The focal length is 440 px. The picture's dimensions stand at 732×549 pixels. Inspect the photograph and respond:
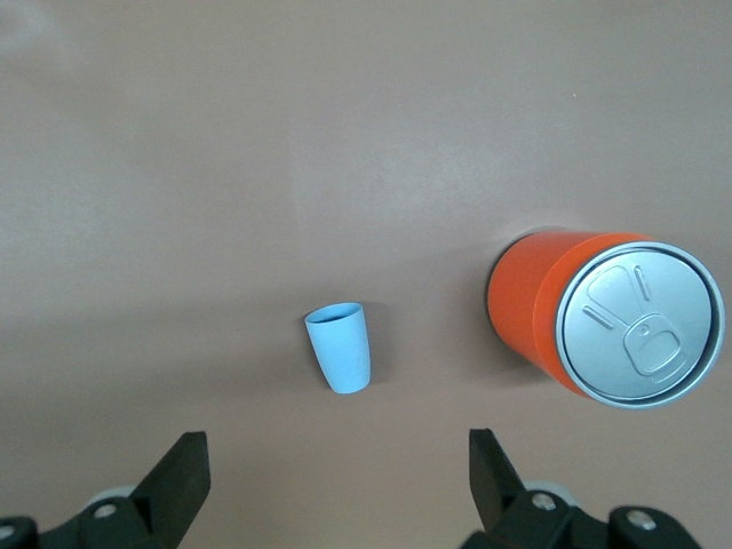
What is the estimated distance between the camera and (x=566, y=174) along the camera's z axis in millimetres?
606

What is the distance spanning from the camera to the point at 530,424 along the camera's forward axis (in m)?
0.647

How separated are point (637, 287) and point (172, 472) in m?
0.437

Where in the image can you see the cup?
(339, 347)

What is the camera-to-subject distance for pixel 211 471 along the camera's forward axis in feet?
2.109

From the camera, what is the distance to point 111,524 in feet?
0.328

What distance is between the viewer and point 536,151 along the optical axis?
60.2cm

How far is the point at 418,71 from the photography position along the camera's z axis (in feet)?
1.926

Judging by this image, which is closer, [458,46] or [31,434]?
[458,46]

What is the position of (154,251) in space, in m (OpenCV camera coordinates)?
(-0.294, -0.035, 0.606)

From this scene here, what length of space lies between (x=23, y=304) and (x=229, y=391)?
307 millimetres

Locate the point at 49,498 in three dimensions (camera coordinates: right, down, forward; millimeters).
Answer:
(-466, 324, 641)

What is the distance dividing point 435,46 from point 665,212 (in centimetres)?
39.2

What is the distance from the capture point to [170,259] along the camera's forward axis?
0.608m

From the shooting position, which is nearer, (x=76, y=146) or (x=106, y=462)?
(x=76, y=146)

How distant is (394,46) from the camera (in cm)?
58.3

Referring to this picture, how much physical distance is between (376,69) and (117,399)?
0.586 m
